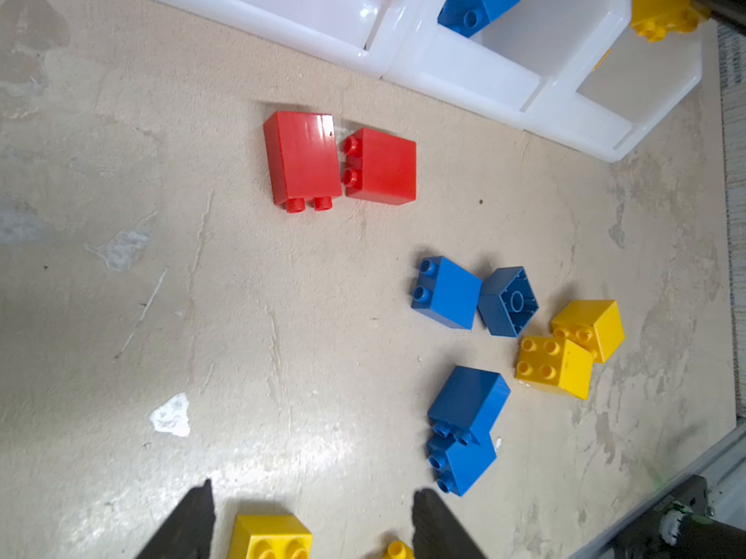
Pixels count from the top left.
**Which sideways nudge to the yellow lego at <270, 543> is the risky one with the blue lego at <509, 305> nearby, right or left from the camera's view?
(A) left
(B) right**
(B) right

**On which side of the blue lego at <509, 305>, right or left as the camera sees it, should a brace go so it doesn't tip when the gripper pushes it sideways?
(A) right
(B) left**
(A) right

**If I want a cropped picture showing the blue brick at <447, 293> without the yellow lego at <270, 543>, should I cut from the left or right side?
(A) right
(B) left**
(B) left

**With two side-by-side cameras at this spot, which would have the smaller pixel offset between views: the yellow brick at <555, 363> or the yellow lego at <270, 543>?
(A) the yellow brick
(B) the yellow lego**
(A) the yellow brick

